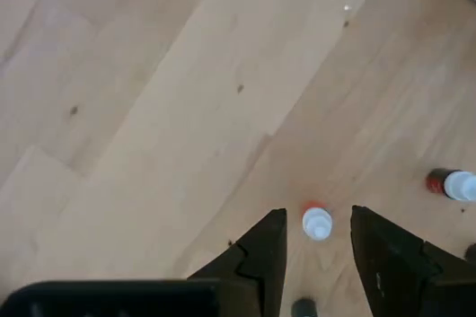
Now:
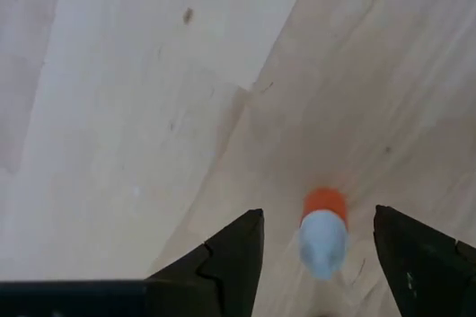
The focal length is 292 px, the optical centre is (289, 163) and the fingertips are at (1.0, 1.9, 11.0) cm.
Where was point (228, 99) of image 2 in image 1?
[257, 140]
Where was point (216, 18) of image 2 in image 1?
[257, 92]
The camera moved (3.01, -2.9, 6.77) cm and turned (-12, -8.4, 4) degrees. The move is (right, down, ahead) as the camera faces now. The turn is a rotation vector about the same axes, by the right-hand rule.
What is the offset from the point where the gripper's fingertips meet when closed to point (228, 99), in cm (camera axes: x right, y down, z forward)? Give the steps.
Same point in image 1: (257, 140)
Lens distortion: small
Corrected for the turn = (257, 140) rotated by (12, 8.4, -4) degrees = (296, 78)
Shift in x = 296 − 228 = 68 px
Pixels from centre = 296 − 289 = 7 px
Depth = (focal length × move right − pixels from centre × move ahead) ÷ shift = (292 × 3.01 − 7 × 6.77) ÷ 68 = (878.92 − 47.39) ÷ 68 = 831.53 ÷ 68 = 12.2 cm
Right of the camera = (x − centre x) × depth ÷ focal length = (228 − 289) × 12.2 ÷ 292 = -2.5 cm
Down from the camera = (y − centre y) × depth ÷ focal length = (99 − 163) × 12.2 ÷ 292 = -2.7 cm
From the fingertips = (right, down, depth) − fingertips = (-2.5, -2.7, 12.2) − (1.0, 1.9, 11.0) = (-3.5, -4.6, 1.2) cm
Would the fingertips close on that exact spot? no
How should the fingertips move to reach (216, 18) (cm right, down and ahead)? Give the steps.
Same point in image 1: (257, 92)
Lens distortion: small
Corrected for the turn = (257, 92) rotated by (12, 8.4, -4) degrees = (292, 25)
Shift in x = 292 − 216 = 76 px
Pixels from centre = 292 − 289 = 3 px
Depth = (focal length × move right − pixels from centre × move ahead) ÷ shift = (292 × 3.01 − 3 × 6.77) ÷ 76 = (878.92 − 20.31) ÷ 76 = 858.61 ÷ 76 = 11.3 cm
Right of the camera = (x − centre x) × depth ÷ focal length = (216 − 289) × 11.3 ÷ 292 = -2.8 cm
Down from the camera = (y − centre y) × depth ÷ focal length = (18 − 163) × 11.3 ÷ 292 = -5.6 cm
From the fingertips = (right, down, depth) − fingertips = (-2.8, -5.6, 11.3) − (1.0, 1.9, 11.0) = (-3.8, -7.5, 0.3) cm
Would the fingertips close on that exact spot? no
